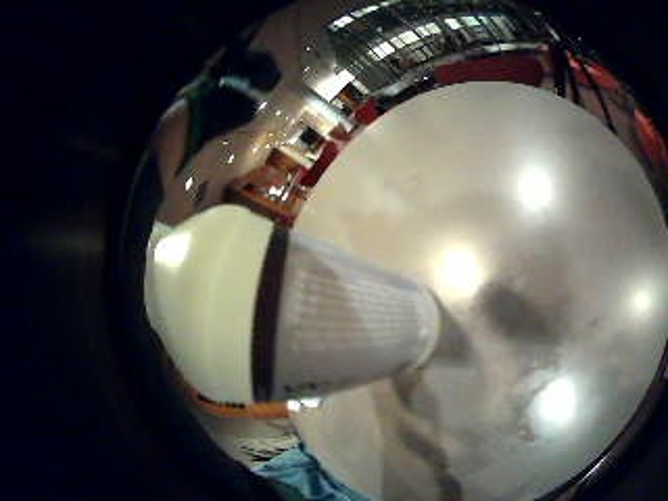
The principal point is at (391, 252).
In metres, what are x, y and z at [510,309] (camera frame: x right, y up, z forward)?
(0.083, -0.040, 0.096)

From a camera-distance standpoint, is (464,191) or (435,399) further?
(464,191)

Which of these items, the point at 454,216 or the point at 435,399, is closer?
the point at 435,399

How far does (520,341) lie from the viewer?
0.272ft

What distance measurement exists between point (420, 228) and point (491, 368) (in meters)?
0.141

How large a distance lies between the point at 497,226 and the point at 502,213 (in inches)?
0.49

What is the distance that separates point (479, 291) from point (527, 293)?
0.037 meters

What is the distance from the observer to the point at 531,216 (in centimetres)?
10.4

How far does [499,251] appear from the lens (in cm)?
11.5

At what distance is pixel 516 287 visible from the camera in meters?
0.099

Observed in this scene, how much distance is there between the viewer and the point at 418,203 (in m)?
0.186

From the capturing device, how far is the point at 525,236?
0.104 m

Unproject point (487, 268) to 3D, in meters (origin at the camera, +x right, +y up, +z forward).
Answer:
(0.073, -0.012, 0.118)

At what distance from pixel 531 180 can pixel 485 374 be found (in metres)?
0.162

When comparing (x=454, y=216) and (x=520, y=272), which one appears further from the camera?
(x=454, y=216)

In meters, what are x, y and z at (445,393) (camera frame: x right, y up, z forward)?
(0.042, -0.109, 0.098)

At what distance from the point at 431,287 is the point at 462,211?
75 mm

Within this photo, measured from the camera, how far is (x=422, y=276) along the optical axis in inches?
5.98

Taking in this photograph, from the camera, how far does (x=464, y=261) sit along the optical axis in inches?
5.18

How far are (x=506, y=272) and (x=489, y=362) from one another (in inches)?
2.61

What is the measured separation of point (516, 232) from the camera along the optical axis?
0.110m
